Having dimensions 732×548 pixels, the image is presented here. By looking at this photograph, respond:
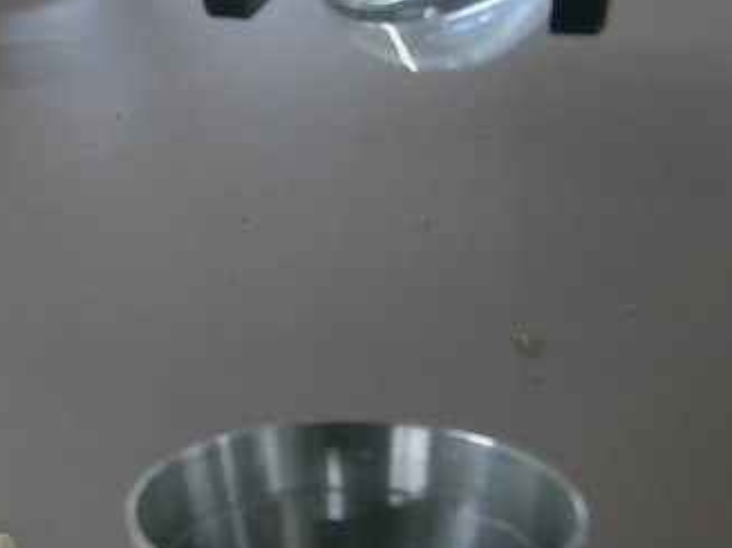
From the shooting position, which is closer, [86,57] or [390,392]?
[390,392]

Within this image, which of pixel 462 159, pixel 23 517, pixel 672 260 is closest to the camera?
pixel 23 517

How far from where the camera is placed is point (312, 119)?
2.050ft

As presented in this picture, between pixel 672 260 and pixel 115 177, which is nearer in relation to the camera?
pixel 672 260

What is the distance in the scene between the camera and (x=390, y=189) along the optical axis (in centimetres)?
55.0

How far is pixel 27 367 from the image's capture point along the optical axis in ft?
1.505

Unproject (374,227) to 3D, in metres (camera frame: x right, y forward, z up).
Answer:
(0.004, 0.522, 0.023)

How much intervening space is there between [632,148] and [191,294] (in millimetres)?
241

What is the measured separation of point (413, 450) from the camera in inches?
4.96

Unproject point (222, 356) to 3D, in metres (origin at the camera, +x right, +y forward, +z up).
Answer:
(-0.063, 0.451, -0.036)

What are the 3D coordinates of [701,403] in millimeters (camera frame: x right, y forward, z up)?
(124, 401, -48)

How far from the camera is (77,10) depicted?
83.0 cm

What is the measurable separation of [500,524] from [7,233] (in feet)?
1.601

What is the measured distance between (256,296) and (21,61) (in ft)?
1.245

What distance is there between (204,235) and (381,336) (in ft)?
0.427

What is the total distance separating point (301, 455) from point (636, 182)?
16.96 inches

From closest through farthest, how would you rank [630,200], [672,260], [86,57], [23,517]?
[23,517] → [672,260] → [630,200] → [86,57]

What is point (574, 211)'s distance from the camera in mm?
515

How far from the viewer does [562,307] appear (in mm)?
456

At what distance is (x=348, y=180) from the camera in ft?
1.844

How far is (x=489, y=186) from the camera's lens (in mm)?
542

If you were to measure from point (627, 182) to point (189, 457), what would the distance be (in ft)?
1.453

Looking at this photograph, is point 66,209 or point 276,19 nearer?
point 66,209
